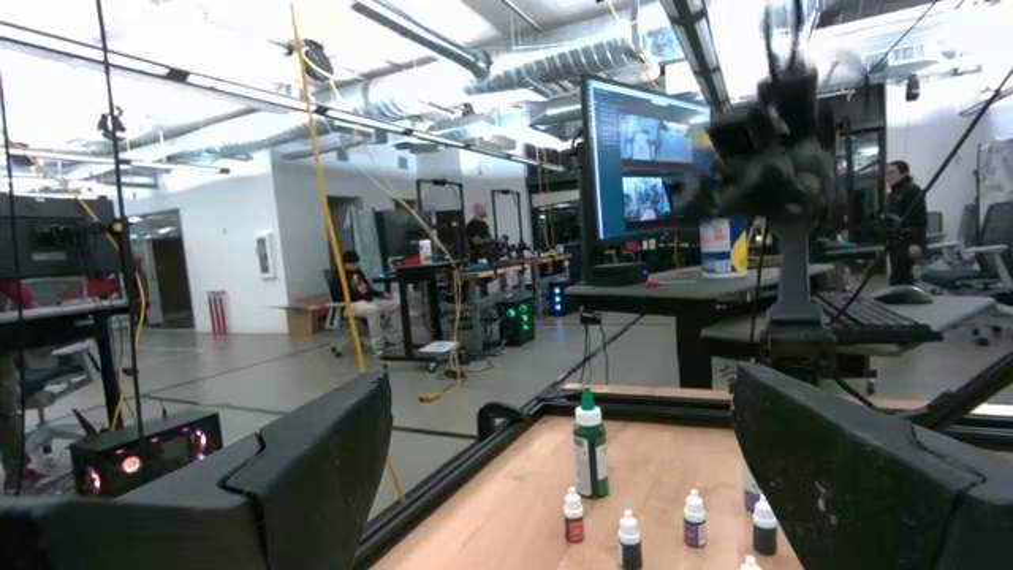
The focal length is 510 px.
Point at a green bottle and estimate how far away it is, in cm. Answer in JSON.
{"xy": [589, 448], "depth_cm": 55.2}
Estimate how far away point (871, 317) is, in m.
0.872
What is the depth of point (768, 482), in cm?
9.1
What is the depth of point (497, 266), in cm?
452.4
